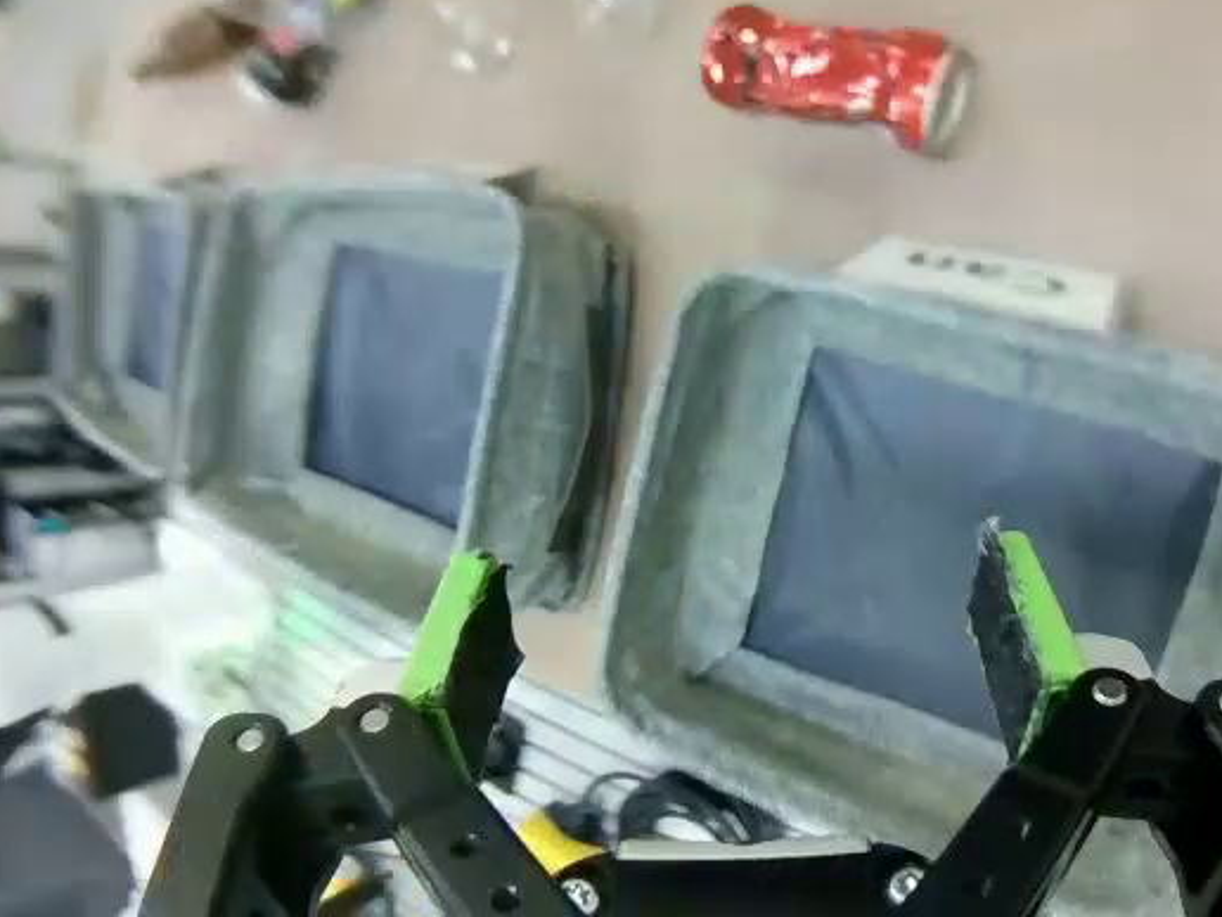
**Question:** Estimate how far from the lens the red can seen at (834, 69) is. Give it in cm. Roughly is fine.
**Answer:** 37 centimeters

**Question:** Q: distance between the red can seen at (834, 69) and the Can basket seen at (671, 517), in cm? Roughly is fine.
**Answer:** 22 centimeters

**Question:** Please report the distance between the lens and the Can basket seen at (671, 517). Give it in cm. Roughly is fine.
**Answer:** 41 centimeters

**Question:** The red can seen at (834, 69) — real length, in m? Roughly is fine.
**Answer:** 0.13 meters

